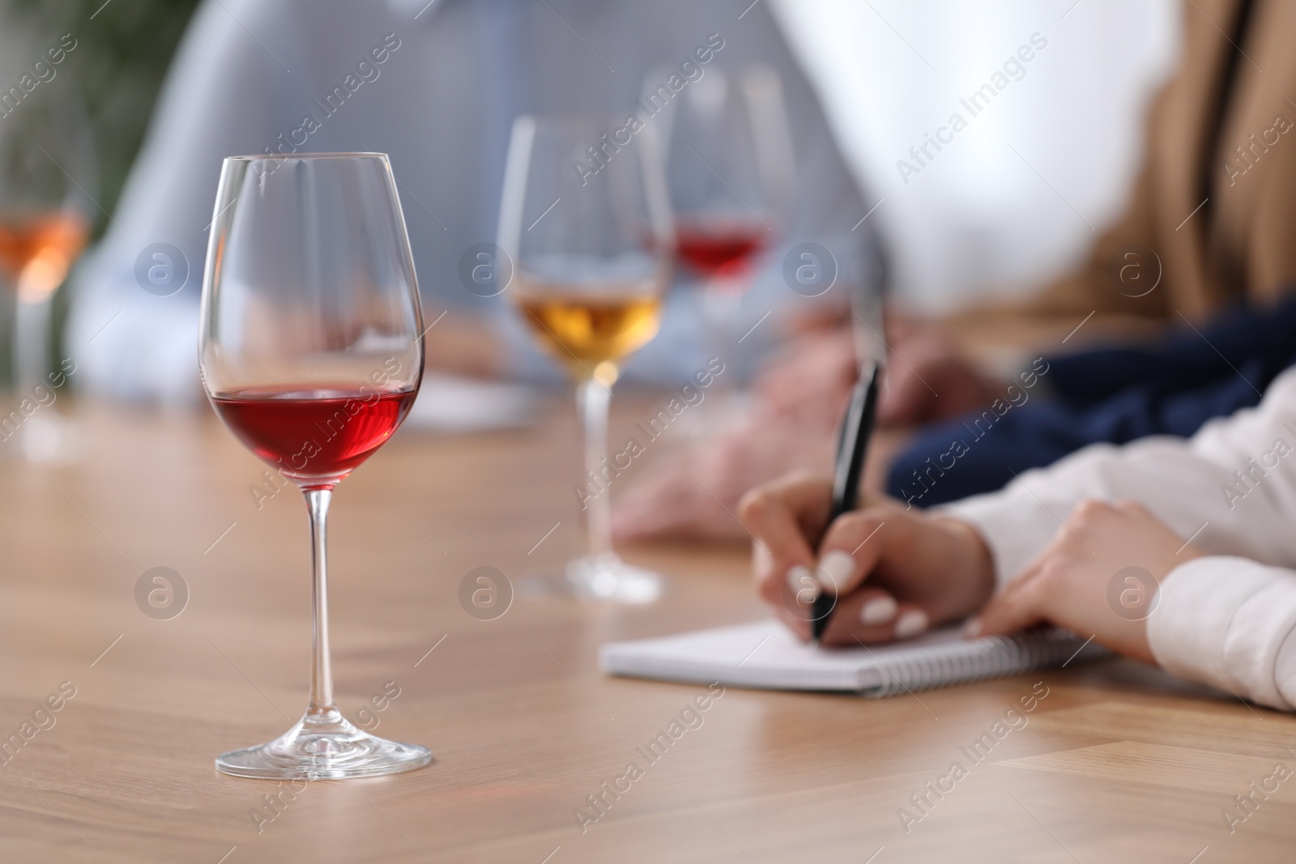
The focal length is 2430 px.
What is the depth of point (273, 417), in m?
0.79
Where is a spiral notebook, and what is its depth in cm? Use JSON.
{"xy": [840, 663], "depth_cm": 87.1}
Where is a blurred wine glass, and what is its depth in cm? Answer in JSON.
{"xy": [589, 287], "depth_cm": 115.3}
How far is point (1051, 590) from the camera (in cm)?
89.4
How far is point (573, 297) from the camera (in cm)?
115.5
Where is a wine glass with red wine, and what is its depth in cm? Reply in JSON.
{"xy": [313, 376], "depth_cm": 77.8}
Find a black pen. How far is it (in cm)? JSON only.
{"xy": [849, 472], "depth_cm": 93.9}
